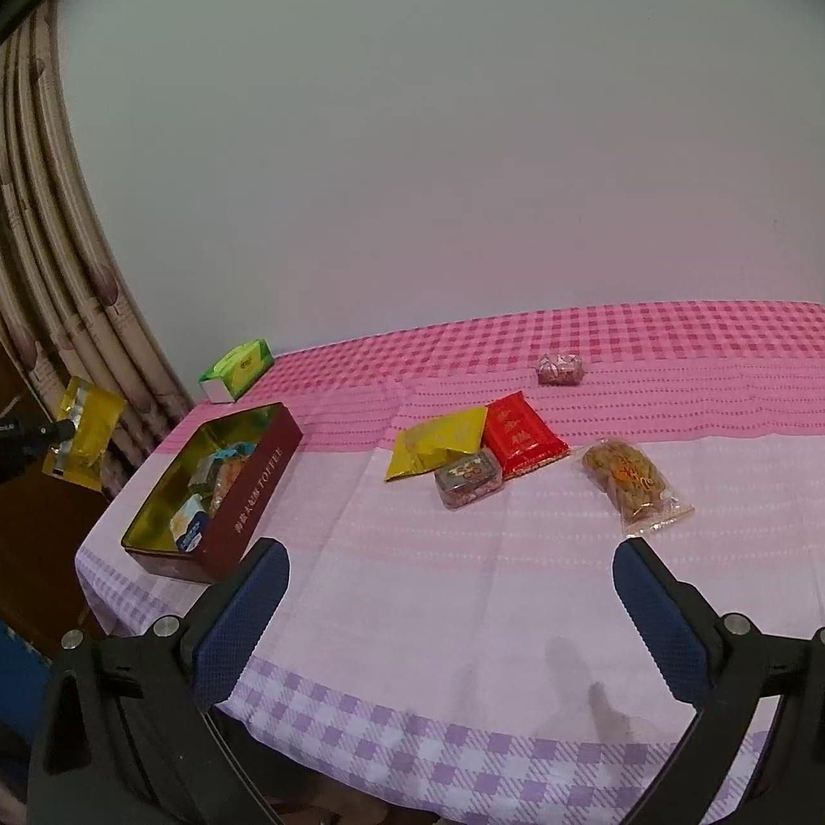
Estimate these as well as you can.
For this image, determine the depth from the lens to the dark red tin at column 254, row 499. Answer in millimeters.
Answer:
374 mm
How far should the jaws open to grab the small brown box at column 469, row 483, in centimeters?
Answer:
3.7 cm
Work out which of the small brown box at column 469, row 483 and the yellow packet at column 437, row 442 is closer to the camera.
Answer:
the small brown box
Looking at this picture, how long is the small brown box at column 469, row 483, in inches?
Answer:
2.1 in
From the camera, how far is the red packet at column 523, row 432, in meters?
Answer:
0.348 m
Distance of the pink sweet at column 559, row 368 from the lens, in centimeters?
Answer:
39.8 cm
